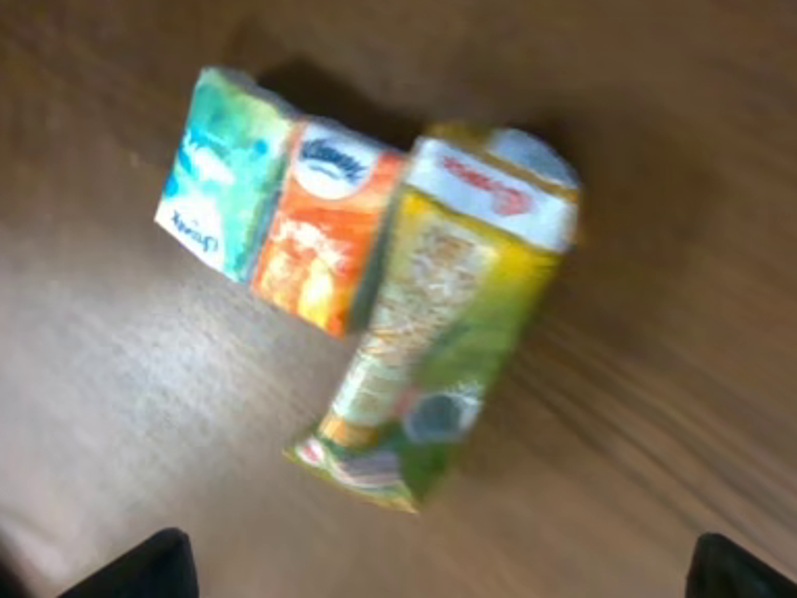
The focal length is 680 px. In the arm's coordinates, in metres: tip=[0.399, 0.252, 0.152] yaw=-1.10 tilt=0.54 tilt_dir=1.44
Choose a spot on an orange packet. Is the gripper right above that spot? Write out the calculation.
Orange packet: at (341, 179)
Where the gripper would land: (641, 366)
Gap right in the image: about -0.102 m
Gap up in the image: about 0.065 m
Image right, in the arm's axes = (cos(yaw), sin(yaw)) = (cos(-1.10), sin(-1.10)) = (0.454, -0.891)
Image up, in the arm's axes = (-sin(yaw), cos(yaw)) = (0.891, 0.454)
Move = gap right * image right + gap up * image up = -0.102 * (0.454, -0.891) + 0.065 * (0.891, 0.454) = (0.012, 0.120) m
Goal = tip + move = (0.399, 0.252) + (0.012, 0.120) = (0.411, 0.372) m
Length of the move = sqrt(0.012^2 + 0.120^2) = 0.121 m
Lined up (within 0.02 m)? 0.121 >= 0.02, so no
